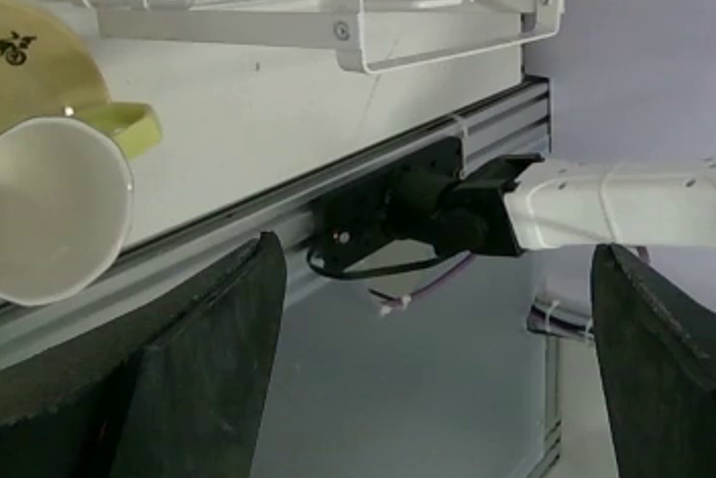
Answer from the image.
How far must the arm move sideways so the gripper is aligned with the cup located at (15, 204)? Tell me briefly.
It comes to 8.4 inches to the left.
In this picture, how far from the camera is the cup located at (15, 204)? Tell me briefly.
Approximately 15.0 inches.
